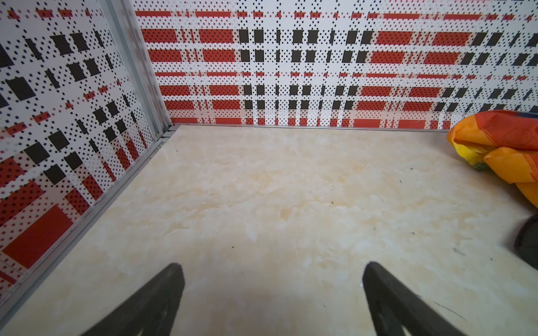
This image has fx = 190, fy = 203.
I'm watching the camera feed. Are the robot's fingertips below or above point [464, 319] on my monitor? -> The robot's fingertips appear above point [464, 319] in the frame.
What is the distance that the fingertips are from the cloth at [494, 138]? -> Close to 42.3 cm.
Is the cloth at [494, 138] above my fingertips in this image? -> Yes.
